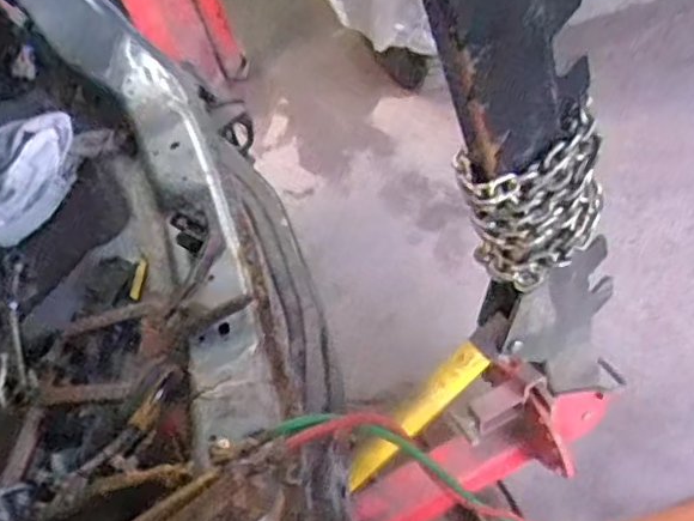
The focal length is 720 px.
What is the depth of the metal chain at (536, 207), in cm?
103.4
